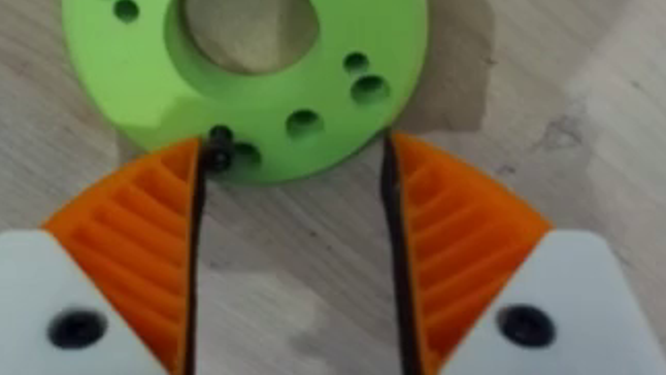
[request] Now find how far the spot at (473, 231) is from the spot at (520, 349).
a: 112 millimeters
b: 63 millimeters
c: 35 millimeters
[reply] c
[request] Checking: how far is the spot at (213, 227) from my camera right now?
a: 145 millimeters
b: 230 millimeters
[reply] b
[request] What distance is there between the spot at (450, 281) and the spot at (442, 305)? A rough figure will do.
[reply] 6 millimeters
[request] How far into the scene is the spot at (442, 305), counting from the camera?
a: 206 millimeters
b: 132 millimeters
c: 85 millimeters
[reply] b
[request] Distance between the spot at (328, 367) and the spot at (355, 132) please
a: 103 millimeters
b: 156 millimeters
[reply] a
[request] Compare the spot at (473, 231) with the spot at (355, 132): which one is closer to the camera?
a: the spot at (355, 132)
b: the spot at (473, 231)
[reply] b
